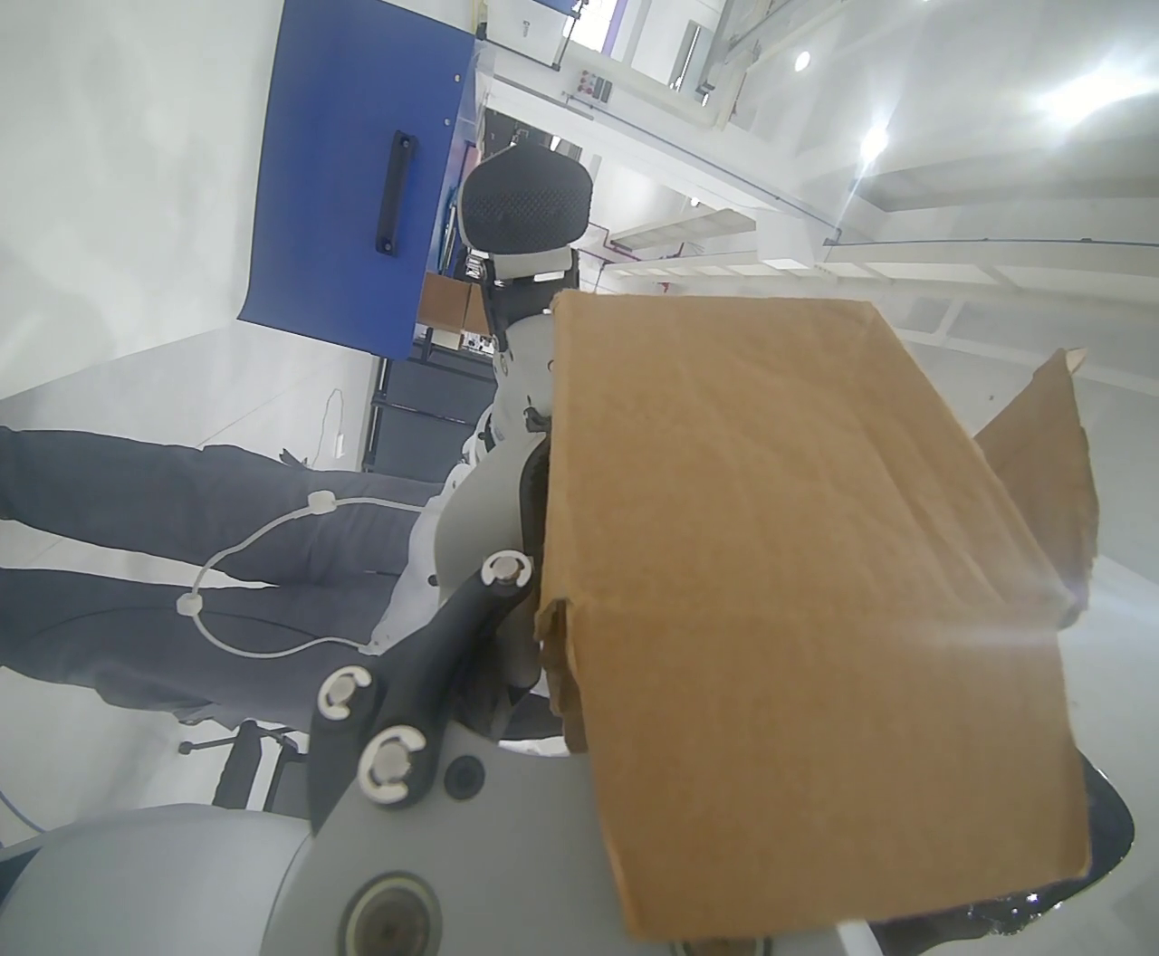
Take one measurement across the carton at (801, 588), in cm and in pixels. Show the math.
Physical size ≈ 12.2 cm
Edges: (779, 298), (828, 925)
Size in pixels = √((828 − 779)² + (925 − 298)²) = 629 px
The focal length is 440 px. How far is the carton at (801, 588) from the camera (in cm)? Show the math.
Distance from the camera = focal length × physical size / size in pixels = 440 × 12.2 / 629 = 8.5 cm
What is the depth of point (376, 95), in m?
0.470
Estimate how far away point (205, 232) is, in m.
0.376
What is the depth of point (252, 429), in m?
2.017
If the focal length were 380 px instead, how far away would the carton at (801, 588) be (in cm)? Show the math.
Distance from the camera = focal length × physical size / size in pixels = 380 × 12.2 / 629 = 7.4 cm
